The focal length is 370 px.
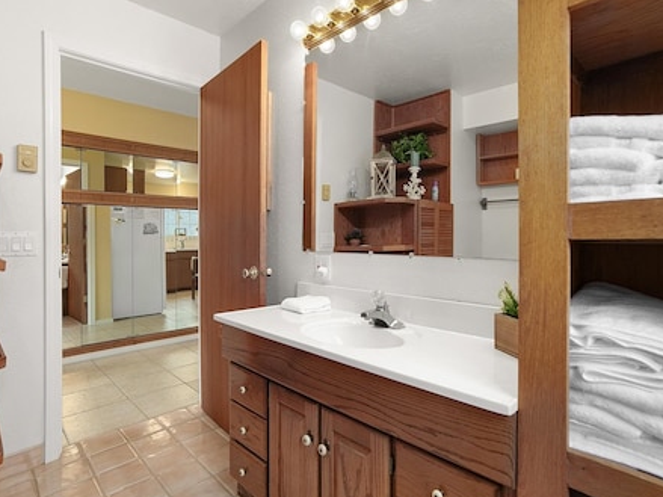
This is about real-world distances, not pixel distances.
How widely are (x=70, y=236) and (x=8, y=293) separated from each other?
256cm

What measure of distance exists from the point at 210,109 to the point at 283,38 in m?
0.61

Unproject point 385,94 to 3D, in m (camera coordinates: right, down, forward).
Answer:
(0.23, -0.64, 1.50)

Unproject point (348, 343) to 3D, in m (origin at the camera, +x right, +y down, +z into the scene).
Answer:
(0.07, 0.36, 1.41)

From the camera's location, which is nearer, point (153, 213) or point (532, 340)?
point (532, 340)

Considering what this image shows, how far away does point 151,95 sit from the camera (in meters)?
3.72

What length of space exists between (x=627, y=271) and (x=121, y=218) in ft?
14.5

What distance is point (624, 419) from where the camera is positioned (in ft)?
1.98

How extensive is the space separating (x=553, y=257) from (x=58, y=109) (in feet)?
7.80

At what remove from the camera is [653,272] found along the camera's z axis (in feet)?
2.68

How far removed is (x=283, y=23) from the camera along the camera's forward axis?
6.63ft

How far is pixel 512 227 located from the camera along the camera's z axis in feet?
3.80

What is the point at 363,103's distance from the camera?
1.60 metres

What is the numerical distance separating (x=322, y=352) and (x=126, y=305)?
389 centimetres

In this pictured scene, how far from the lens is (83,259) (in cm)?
407

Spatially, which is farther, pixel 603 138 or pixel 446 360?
pixel 446 360

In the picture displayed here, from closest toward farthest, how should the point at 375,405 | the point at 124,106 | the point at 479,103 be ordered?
the point at 375,405 < the point at 479,103 < the point at 124,106

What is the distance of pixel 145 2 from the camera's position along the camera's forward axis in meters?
2.21

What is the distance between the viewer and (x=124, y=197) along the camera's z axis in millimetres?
3936

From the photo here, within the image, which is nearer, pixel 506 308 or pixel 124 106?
pixel 506 308

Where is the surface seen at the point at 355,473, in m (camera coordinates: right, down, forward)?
(0.07, 0.63, 1.04)

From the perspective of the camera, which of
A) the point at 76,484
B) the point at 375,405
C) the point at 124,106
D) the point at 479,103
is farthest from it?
the point at 124,106

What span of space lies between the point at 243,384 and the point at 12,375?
1307mm
